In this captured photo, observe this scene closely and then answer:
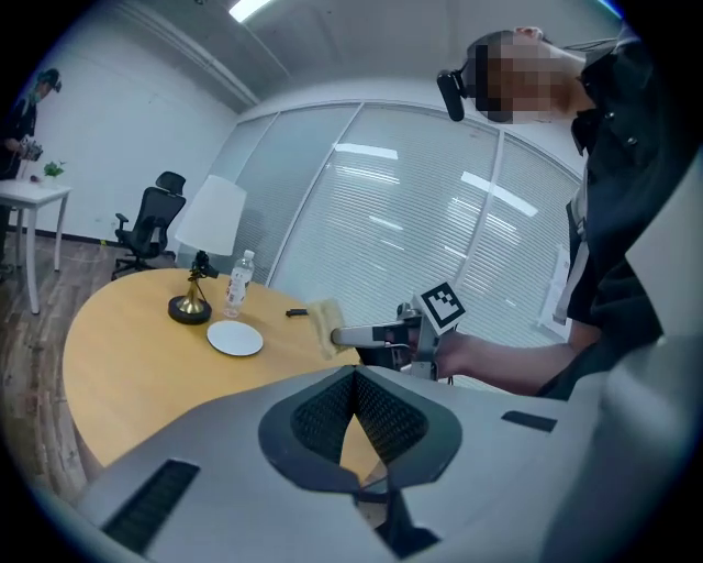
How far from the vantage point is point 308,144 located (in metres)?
1.161

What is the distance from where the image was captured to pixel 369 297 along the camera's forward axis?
36.40 inches

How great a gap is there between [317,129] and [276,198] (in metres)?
0.741

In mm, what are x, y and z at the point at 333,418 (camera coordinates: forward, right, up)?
(77, -11, -77)

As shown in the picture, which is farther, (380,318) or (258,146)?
(258,146)

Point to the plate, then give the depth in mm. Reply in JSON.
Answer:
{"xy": [236, 339], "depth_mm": 395}

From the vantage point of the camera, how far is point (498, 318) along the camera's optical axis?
2.245 feet

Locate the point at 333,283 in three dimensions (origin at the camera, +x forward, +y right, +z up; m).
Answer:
(1.006, -0.117, -0.008)

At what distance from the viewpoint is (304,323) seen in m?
0.716

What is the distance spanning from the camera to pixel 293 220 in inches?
44.13

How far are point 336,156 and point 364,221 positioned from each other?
0.605 meters

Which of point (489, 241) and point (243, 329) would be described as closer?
point (243, 329)

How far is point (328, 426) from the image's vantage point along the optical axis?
0.241 ft

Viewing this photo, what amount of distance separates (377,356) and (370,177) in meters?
1.079

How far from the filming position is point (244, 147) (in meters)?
1.519

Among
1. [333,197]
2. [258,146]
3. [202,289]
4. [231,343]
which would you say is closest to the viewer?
[231,343]

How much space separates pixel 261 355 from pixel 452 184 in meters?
1.195

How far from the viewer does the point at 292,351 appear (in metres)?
0.486
